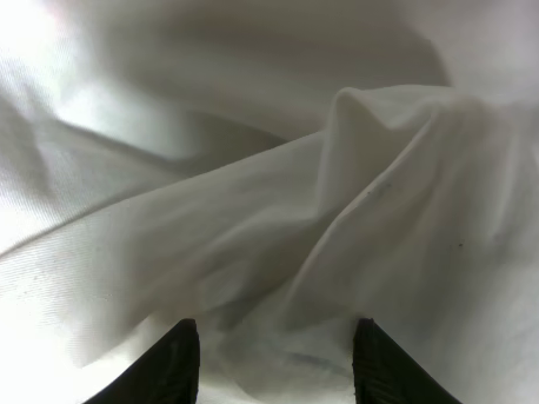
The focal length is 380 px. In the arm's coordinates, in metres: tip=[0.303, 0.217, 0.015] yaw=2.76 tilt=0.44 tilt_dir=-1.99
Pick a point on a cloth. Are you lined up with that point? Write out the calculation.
Cloth: at (207, 160)
Where the gripper would land: (275, 339)
Gap right in the picture ≈ -0.021 m
Gap up in the picture ≈ 0.049 m
Picture right, in the arm's axes = (cos(yaw), sin(yaw)) = (cos(2.76), sin(2.76)) = (-0.928, 0.372)
Picture up, in the arm's axes = (-sin(yaw), cos(yaw)) = (-0.372, -0.928)
Move = gap right · picture right + gap up · picture up = -0.021 · (-0.928, 0.372) + 0.049 · (-0.372, -0.928) = (0.001, -0.053) m
Target = tip + move = (0.303, 0.217) + (0.001, -0.053) = (0.304, 0.164) m
Length of the move = √(0.001² + (-0.053)²) = 0.053 m
Lined up (within 0.02 m)? 0.053 ≥ 0.02, so no
